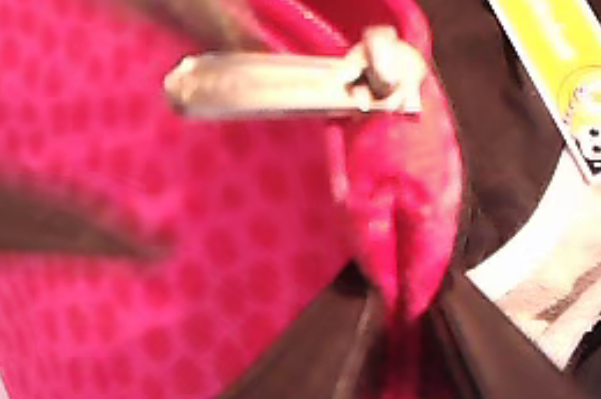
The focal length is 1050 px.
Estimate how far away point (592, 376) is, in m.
0.381
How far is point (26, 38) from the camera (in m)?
0.171
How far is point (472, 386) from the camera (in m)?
0.095
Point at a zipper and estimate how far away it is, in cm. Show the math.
Pixel: (377, 77)
Endpoints: (165, 77), (427, 69)
Size in pixels = √((427 - 165)² + (77 - 69)²) = 262 px
Real size ≈ 3.1 cm
Distance = focal length × real size / size in pixels = 1050 × 3.1 / 262 = 12.4 cm
